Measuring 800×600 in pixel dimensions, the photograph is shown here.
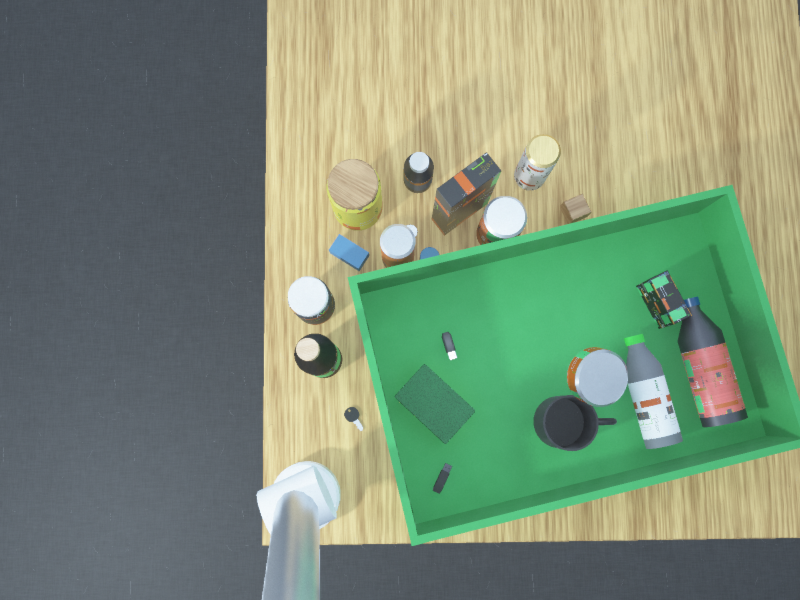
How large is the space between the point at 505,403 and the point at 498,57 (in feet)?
1.928

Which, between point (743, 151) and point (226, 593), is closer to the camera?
point (743, 151)

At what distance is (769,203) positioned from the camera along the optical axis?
1.315m

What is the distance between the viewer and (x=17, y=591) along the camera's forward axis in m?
2.044

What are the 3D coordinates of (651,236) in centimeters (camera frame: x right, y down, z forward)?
(41.6, -10.5, 130.4)

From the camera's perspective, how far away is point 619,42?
135.4 centimetres

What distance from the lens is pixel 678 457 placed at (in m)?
1.255

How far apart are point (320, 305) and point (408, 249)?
0.156 m

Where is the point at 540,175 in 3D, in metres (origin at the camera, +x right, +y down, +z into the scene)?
(0.219, -0.194, 1.228)

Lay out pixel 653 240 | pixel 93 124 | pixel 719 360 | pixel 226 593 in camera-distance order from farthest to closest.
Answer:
1. pixel 93 124
2. pixel 226 593
3. pixel 653 240
4. pixel 719 360

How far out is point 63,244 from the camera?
216.9cm

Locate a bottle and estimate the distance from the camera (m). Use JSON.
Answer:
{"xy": [650, 396], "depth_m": 1.213}

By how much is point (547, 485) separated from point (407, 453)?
22.7 cm

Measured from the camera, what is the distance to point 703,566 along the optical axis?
205.2cm

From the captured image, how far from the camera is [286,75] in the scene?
1346 mm

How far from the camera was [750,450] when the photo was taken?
1153 mm

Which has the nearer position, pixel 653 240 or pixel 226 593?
pixel 653 240

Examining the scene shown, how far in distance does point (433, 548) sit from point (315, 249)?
3.528 ft
